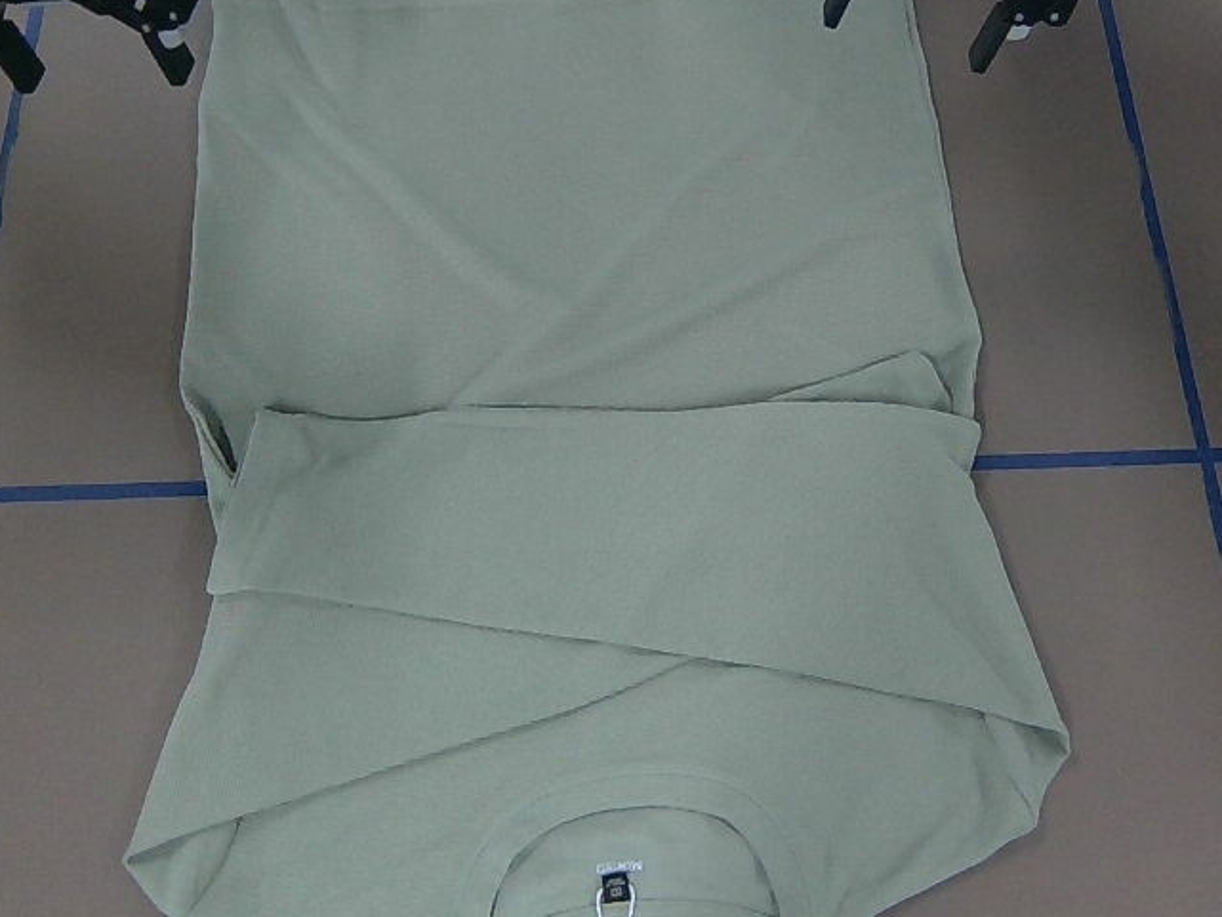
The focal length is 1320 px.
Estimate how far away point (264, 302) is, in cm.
87.1
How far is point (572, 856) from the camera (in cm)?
73.2
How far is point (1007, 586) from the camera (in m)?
0.79
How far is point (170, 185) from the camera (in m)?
0.91
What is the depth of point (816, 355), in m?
0.88
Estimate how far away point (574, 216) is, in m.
0.91
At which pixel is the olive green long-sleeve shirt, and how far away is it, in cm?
(607, 570), 80.0 cm
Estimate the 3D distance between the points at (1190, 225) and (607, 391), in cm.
42.9
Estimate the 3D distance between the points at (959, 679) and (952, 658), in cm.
1.3
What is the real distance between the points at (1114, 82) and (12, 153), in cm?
79.1
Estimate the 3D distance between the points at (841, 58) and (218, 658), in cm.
58.4
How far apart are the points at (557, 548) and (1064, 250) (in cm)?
40.7
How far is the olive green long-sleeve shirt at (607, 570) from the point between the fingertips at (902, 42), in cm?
36.0
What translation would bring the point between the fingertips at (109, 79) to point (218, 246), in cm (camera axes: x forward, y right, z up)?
15.0, 0.8, -8.7
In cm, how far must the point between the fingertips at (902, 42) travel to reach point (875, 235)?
17.9
